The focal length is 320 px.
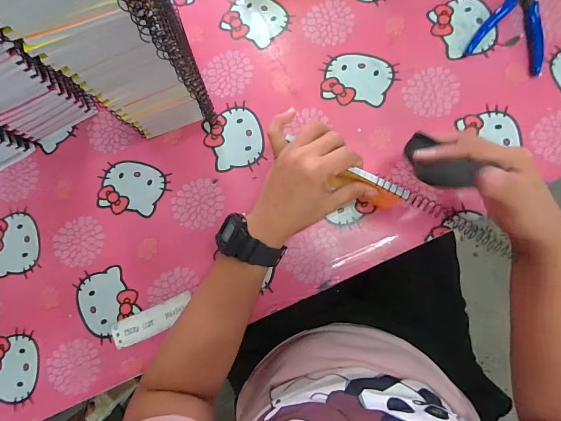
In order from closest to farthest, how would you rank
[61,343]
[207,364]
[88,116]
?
[207,364] → [61,343] → [88,116]

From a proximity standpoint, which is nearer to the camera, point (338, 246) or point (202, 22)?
point (338, 246)

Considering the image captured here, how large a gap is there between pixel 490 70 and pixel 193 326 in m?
0.455

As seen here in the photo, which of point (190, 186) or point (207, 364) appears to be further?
point (190, 186)

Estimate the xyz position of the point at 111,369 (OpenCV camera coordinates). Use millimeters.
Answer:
(-206, 194, 375)

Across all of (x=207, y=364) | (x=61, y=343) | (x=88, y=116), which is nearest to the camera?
(x=207, y=364)

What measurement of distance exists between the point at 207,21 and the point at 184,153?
187mm

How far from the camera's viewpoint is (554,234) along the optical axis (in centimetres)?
27.4

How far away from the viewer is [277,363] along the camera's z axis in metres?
0.406

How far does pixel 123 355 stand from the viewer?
0.375m

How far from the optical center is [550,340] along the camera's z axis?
30.2cm

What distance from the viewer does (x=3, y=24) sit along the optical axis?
0.614 feet

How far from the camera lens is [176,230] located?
1.287 feet

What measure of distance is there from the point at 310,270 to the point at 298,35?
11.99 inches

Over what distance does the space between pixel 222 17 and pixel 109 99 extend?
0.218 m

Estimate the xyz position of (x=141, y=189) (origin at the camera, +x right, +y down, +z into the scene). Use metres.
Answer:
(-0.180, -0.026, 0.399)

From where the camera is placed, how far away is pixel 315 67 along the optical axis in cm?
41.1

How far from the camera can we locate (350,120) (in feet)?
1.308

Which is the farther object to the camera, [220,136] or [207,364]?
[220,136]

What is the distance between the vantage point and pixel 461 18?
41.0 cm

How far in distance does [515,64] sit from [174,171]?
44.0 centimetres

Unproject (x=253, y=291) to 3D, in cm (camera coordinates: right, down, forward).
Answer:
(-2.8, 8.3, 32.4)

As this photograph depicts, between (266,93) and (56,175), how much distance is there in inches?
11.77
